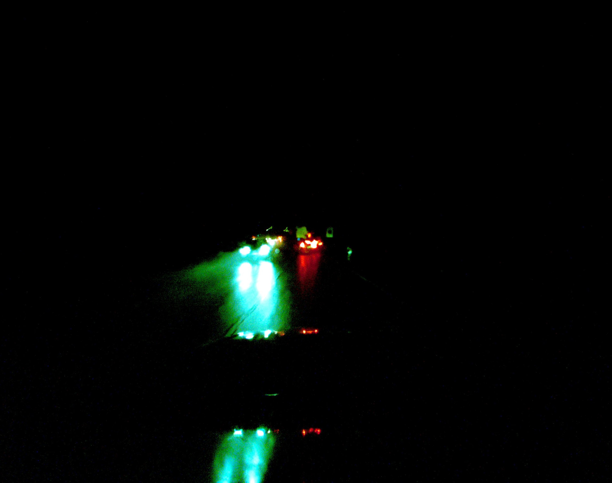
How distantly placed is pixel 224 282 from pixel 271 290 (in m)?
2.62

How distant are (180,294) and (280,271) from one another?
521 centimetres

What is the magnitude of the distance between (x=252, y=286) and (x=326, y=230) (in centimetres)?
2892

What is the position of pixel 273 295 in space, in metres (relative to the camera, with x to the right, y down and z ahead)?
(-1.04, 1.54, 6.50)

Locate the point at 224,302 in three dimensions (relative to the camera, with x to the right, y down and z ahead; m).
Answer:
(-2.20, 1.57, 5.87)

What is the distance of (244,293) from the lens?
266 inches

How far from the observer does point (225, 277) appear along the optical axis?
1007 cm

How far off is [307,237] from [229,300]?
66167 mm

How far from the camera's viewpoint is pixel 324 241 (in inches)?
1427

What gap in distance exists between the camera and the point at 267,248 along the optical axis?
20435mm

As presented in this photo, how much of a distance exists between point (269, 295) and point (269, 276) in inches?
131

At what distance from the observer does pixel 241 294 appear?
21.9 feet

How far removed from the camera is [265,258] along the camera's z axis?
2012cm

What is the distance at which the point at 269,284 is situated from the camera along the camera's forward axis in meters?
8.15

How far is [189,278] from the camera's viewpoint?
1003 centimetres

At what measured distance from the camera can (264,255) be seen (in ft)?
66.3

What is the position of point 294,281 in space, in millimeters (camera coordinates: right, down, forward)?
(-601, 1500, 8498)
